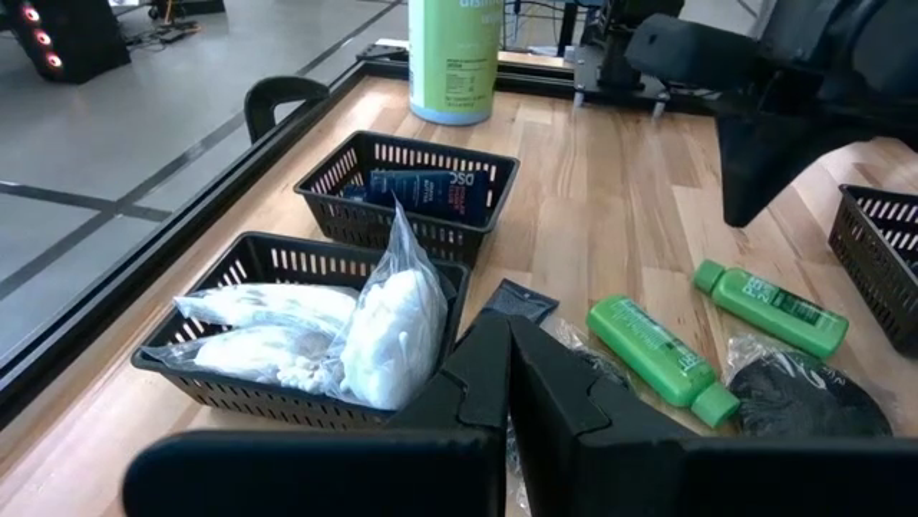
The green bottle seen at (664, 361) length?
Answer: 9.7 cm
Is the green bottle seen at (664, 361)'s width under 1.3 cm? (Y/N)
Answer: N
In three-dimensional space, how far apart are the green bottle seen at (664, 361) and the tall pale-green cylinder seen at (453, 26)?
Answer: 40.2 cm
Tell me the distance from the viewpoint to the green bottle seen at (664, 361).
Answer: 27.5 cm
distance camera the tall pale-green cylinder
Answer: 49.5 cm
